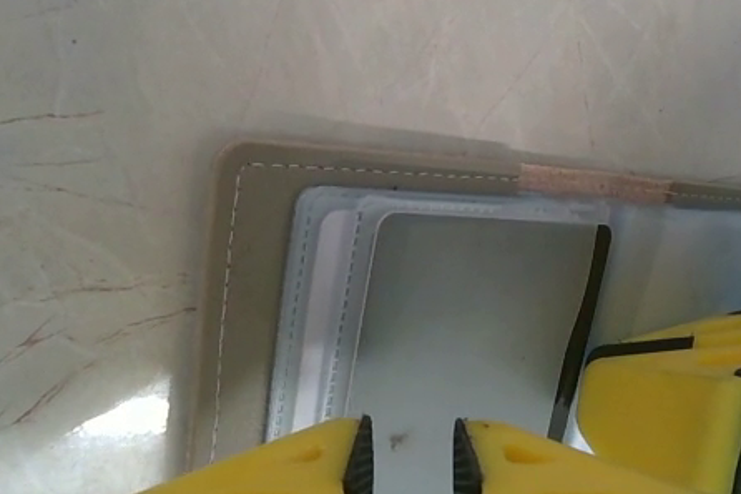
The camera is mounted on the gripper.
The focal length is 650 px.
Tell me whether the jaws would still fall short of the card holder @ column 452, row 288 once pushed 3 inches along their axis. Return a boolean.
false
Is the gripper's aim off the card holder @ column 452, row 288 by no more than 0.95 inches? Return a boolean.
true
